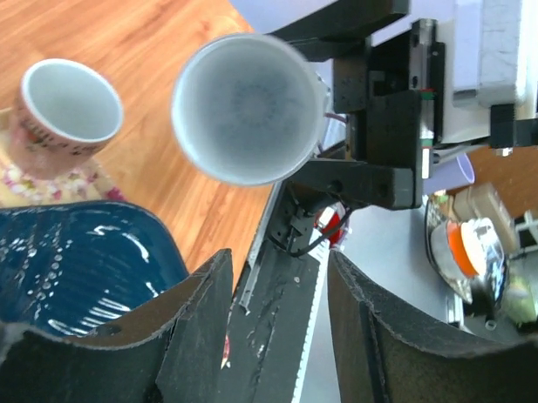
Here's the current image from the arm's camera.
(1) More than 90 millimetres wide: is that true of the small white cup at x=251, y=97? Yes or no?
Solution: No
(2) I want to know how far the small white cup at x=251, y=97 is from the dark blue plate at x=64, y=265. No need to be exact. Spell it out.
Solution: Two hundred fifteen millimetres
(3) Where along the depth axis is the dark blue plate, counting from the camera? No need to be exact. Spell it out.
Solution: Two hundred ninety-one millimetres
